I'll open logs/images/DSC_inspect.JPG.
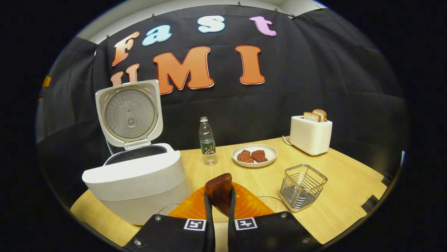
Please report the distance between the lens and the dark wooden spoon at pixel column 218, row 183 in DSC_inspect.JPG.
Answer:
Roughly 10.5 cm from the viewpoint.
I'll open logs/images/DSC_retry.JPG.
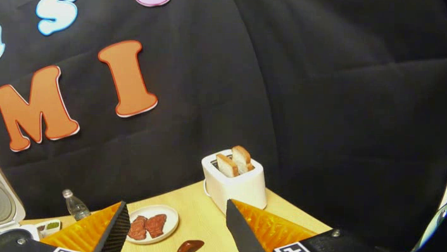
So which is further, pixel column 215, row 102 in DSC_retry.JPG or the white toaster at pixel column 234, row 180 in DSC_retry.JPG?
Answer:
Pixel column 215, row 102 in DSC_retry.JPG, I'd say.
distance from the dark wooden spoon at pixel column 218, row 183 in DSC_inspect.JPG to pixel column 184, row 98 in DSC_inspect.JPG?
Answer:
approx 65.5 cm
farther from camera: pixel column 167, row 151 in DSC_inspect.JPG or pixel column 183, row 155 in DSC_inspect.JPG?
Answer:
Pixel column 183, row 155 in DSC_inspect.JPG is farther.
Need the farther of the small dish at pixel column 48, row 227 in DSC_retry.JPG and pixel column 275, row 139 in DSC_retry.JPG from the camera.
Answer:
Pixel column 275, row 139 in DSC_retry.JPG is more distant.
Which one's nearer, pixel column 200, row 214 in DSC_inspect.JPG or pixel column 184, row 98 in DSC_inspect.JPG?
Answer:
Looks like pixel column 200, row 214 in DSC_inspect.JPG.
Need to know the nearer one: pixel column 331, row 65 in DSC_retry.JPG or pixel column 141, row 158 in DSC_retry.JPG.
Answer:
Closer: pixel column 331, row 65 in DSC_retry.JPG
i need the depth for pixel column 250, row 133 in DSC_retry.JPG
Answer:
Somewhere near 89.0 cm.
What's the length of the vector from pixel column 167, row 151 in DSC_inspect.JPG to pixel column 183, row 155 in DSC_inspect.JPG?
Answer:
Estimated: 34.1 cm.
